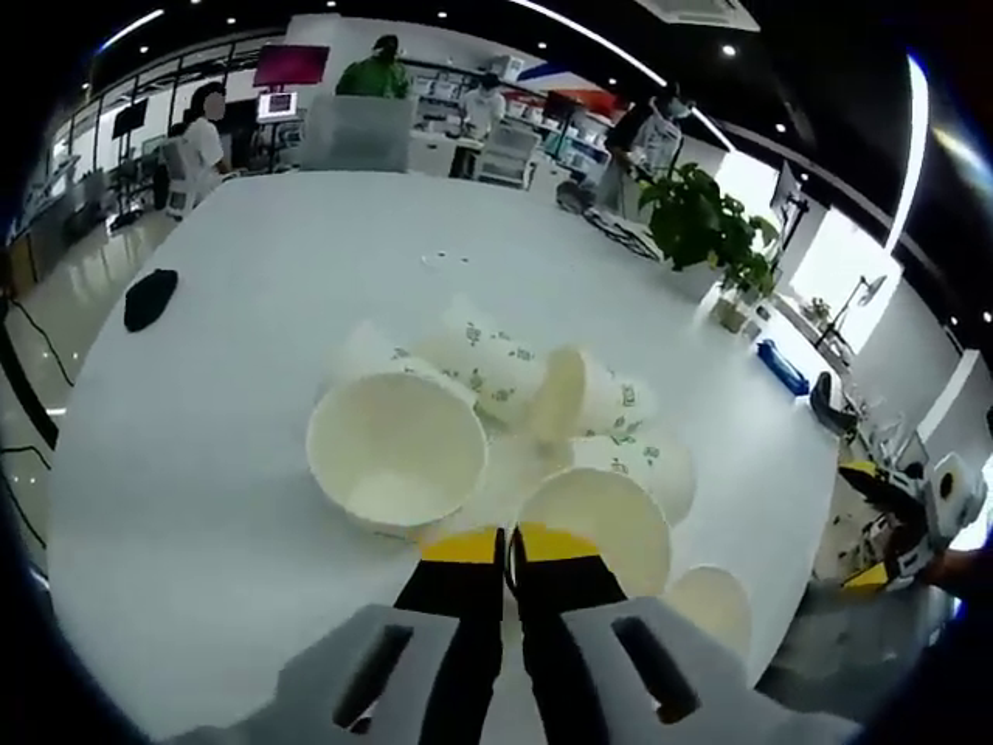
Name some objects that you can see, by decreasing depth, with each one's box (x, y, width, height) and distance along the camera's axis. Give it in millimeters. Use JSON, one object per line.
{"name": "computer monitor", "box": [543, 92, 37, 29], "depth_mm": 2900}
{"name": "gray office chair", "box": [475, 124, 65, 65], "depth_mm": 2425}
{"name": "gray office chair", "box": [299, 95, 117, 77], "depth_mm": 983}
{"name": "green potted plant", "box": [639, 163, 140, 135], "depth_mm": 562}
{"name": "white paper cup", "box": [413, 296, 132, 131], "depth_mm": 215}
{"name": "white paper cup", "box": [529, 348, 127, 94], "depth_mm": 211}
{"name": "white paper cup", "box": [552, 430, 143, 96], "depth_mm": 181}
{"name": "white paper cup", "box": [320, 321, 155, 83], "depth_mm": 174}
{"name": "white paper cup", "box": [517, 467, 155, 131], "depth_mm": 127}

